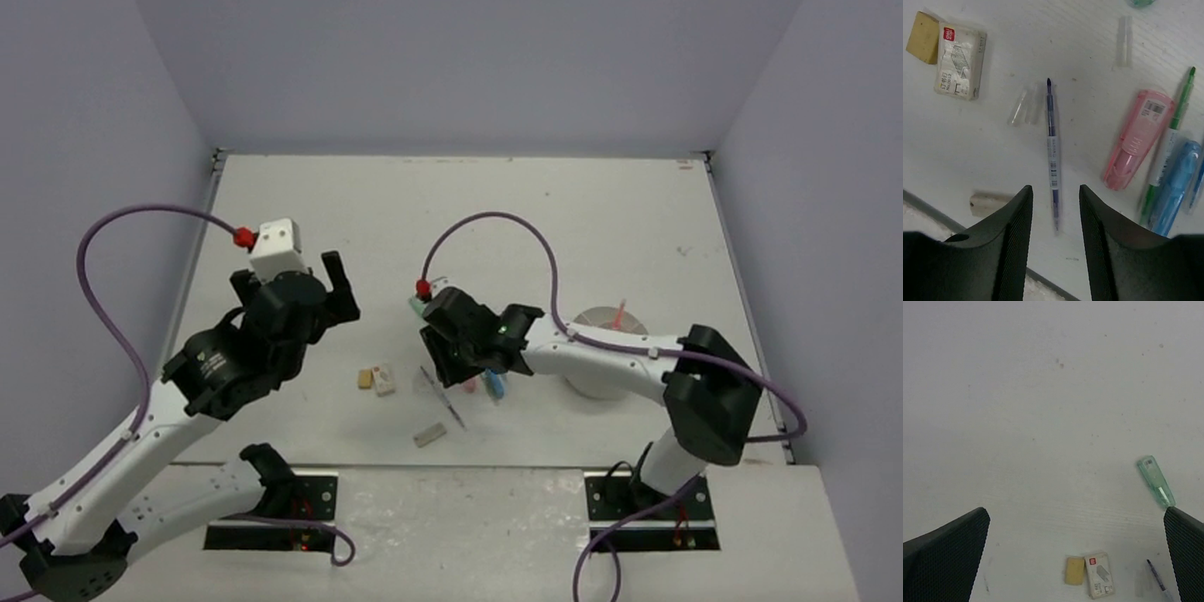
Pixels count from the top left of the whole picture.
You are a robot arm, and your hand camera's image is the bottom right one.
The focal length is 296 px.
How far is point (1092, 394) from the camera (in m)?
0.460
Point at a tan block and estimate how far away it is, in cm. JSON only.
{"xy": [1074, 570], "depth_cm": 37.9}
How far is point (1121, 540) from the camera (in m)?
0.410
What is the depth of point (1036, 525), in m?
0.397
